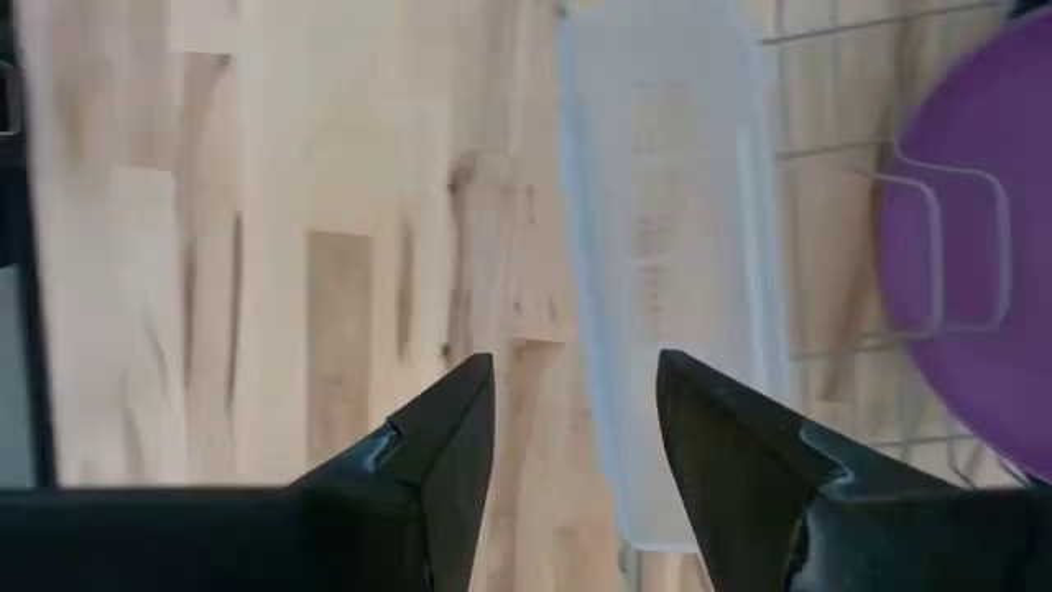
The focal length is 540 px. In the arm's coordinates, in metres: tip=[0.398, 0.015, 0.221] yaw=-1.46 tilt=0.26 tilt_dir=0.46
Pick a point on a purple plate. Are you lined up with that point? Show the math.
Purple plate: pixel (972, 282)
Where the gripper would land: (578, 285)
Offset right in the image ≈ 0.198 m
Offset up in the image ≈ 0.008 m
Image right, in the arm's axes = (cos(yaw), sin(yaw)) = (cos(-1.46), sin(-1.46)) = (0.111, -0.994)
Image up, in the arm's axes = (-sin(yaw), cos(yaw)) = (0.994, 0.111)
Move = offset right · image right + offset up · image up = 0.198 · (0.111, -0.994) + 0.008 · (0.994, 0.111) = (0.030, -0.196) m
Goal = tip + move = (0.398, 0.015) + (0.030, -0.196) = (0.428, -0.181) m
Length of the move = √(0.030² + (-0.196)²) = 0.198 m
Lined up (within 0.02 m)? 0.198 ≥ 0.02, so no
